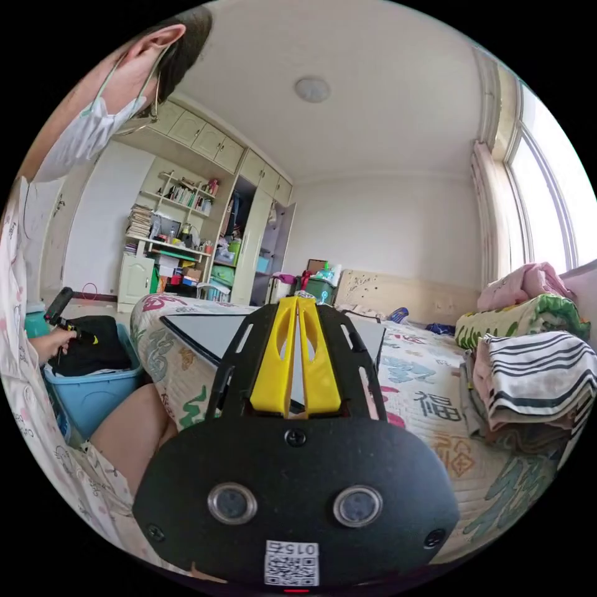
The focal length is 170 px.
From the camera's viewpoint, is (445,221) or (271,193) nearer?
(445,221)

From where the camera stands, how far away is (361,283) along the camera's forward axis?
3.691 meters

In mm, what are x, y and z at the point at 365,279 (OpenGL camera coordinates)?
(1465, 529, -3662)

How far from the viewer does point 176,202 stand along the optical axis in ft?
9.753

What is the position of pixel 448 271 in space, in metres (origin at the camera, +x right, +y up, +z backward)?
(3.058, 0.655, -2.756)

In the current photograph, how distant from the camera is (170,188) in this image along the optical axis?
284.6 centimetres

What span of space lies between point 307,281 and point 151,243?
3231mm

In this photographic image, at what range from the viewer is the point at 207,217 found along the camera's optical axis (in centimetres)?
367.1

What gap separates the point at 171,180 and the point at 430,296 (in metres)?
6.134

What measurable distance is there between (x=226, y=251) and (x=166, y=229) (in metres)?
1.476

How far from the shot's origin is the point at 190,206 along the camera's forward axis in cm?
326.9

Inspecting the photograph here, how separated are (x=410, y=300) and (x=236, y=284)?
12.870ft

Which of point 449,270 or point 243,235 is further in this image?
point 243,235

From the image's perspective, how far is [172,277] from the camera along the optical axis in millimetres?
3169

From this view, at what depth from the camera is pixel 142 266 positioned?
2.323 meters

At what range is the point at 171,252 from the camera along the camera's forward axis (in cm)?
288.8

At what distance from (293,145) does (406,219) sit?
10.533ft

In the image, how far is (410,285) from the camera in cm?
317.2

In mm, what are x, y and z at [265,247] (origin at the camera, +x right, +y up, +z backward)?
(-955, 1596, -4816)

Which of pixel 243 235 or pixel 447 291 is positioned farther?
pixel 243 235

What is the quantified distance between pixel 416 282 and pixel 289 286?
282.2 centimetres
